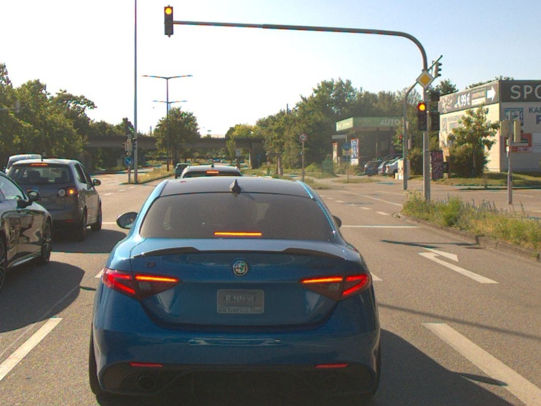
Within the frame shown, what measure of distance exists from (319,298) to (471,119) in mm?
51602

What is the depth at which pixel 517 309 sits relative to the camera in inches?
359

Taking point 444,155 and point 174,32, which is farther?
point 444,155

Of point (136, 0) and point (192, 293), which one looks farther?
point (136, 0)

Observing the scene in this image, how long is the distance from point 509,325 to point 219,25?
17.9 metres

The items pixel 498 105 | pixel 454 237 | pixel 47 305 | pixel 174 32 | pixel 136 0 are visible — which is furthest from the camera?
pixel 136 0

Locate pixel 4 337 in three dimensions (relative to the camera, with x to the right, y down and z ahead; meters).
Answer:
(-2.34, 1.13, 7.09)

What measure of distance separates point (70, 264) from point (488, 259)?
7.04 m

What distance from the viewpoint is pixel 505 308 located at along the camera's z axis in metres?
9.20

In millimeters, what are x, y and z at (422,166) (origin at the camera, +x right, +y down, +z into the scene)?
(11780, -2688, 63165)

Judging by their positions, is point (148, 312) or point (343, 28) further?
point (343, 28)

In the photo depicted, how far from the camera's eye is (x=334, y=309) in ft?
15.3

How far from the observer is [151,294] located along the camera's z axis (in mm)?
4621

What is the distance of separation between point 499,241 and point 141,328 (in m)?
12.8

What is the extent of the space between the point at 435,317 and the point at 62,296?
4.17m

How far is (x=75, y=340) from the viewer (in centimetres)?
708

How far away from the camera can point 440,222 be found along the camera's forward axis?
20372 mm

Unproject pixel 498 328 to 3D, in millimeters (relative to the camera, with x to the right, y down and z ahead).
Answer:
(2214, 1156, 8034)

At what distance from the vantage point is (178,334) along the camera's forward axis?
180 inches

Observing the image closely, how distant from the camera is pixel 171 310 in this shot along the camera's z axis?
4.60 meters

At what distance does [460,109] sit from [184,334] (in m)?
62.6

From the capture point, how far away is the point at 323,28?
24.6 m

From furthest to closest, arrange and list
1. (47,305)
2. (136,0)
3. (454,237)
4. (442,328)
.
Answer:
1. (136,0)
2. (454,237)
3. (47,305)
4. (442,328)
